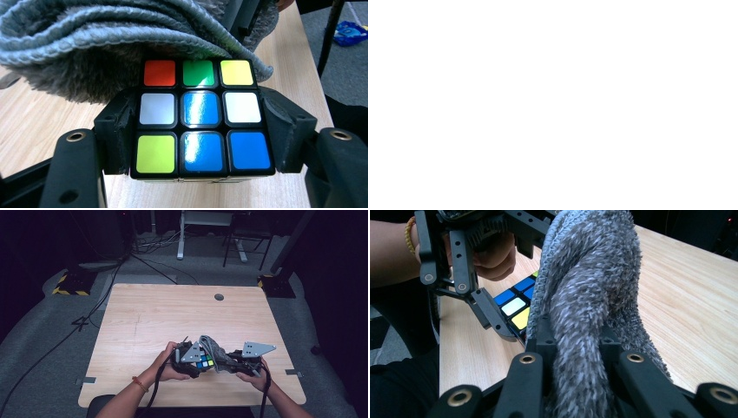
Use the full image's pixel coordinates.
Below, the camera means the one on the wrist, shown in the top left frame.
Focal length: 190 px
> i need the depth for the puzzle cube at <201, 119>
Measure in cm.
I'd say 9 cm.
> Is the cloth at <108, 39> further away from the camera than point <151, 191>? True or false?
False.
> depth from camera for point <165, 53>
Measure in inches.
Close to 4 in.
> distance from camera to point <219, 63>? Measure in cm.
10 cm from the camera.
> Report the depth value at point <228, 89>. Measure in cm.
About 9 cm.
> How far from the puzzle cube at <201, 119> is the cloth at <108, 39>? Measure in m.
Estimated: 0.05 m.
